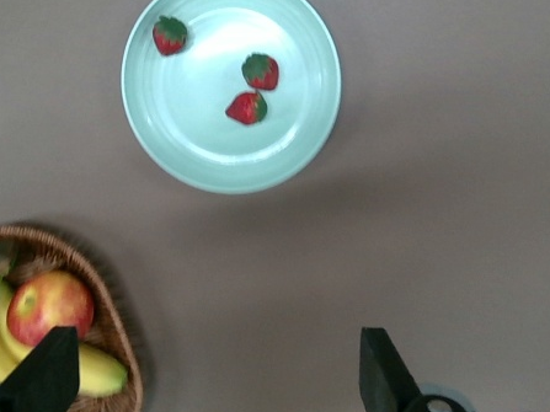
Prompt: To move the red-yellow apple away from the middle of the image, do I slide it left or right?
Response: left

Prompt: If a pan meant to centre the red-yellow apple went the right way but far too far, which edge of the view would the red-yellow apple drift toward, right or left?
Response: right

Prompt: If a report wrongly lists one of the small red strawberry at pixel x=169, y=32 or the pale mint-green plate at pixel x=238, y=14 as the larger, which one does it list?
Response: the small red strawberry

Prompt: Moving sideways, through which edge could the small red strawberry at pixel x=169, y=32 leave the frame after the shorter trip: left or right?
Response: left

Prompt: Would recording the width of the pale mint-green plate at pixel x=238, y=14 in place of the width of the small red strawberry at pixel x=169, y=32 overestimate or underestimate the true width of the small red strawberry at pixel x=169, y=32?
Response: overestimate

